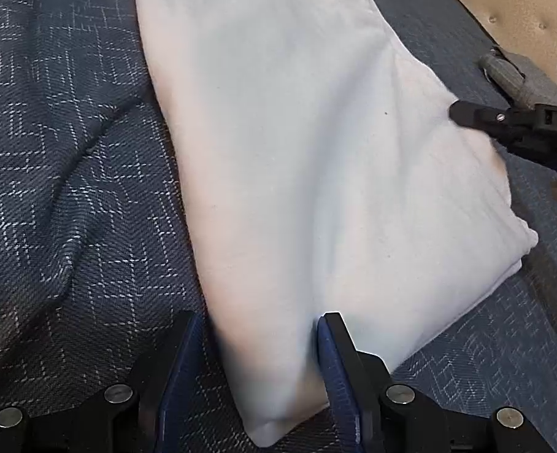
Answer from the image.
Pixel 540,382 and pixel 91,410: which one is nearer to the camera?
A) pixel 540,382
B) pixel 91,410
B
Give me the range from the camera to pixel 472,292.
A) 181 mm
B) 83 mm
A
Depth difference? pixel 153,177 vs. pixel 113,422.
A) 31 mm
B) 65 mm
B
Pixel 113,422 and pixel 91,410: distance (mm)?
6 mm
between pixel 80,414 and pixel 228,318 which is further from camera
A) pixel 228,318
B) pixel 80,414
A
